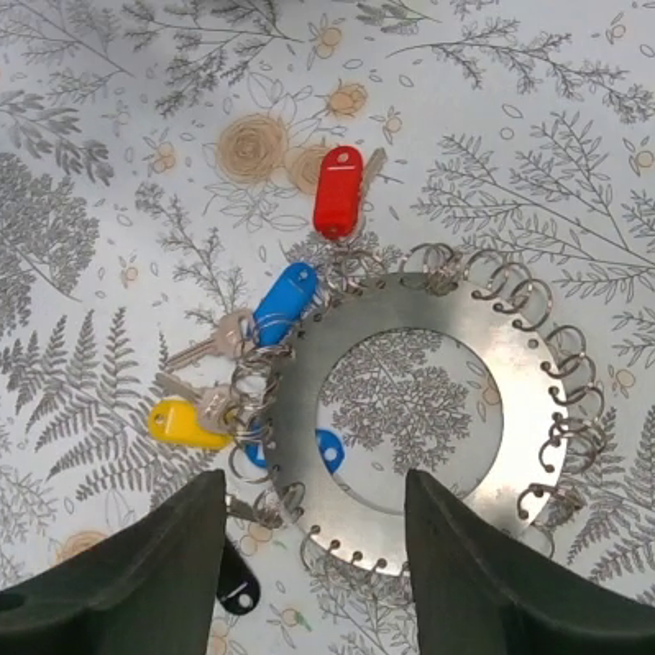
1. Wedging a spacer between the red key at pixel [338, 196] and the silver key at pixel [229, 340], should it be placed just left or right of the red key at pixel [338, 196] in the image?
A: left
B: right
A
2. If you slide a sheet of paper down over the printed photo from its top edge, which of the silver key at pixel [229, 340] or the red key at pixel [338, 196] gets hidden first?
A: the silver key
B: the red key
B
3. If the silver key at pixel [229, 340] and the red key at pixel [338, 196] were swept leftward together in the camera's view, which of the red key at pixel [338, 196] or the silver key at pixel [229, 340] would be at the back, liable to be bumped from behind?
A: the red key
B: the silver key
A
4. With scissors working down from the picture's top, which of the silver key at pixel [229, 340] or the red key at pixel [338, 196] do they reach first?
A: the red key
B: the silver key
A
